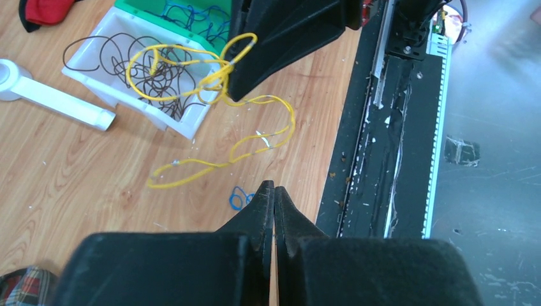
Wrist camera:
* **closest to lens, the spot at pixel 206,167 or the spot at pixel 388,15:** The spot at pixel 206,167.
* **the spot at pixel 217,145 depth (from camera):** 42.5 centimetres.
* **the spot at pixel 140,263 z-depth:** 3.2 centimetres.
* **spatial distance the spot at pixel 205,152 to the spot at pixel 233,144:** 4.4 centimetres.
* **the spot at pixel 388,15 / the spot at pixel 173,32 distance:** 38.9 centimetres.
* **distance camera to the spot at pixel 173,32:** 38.4 centimetres.
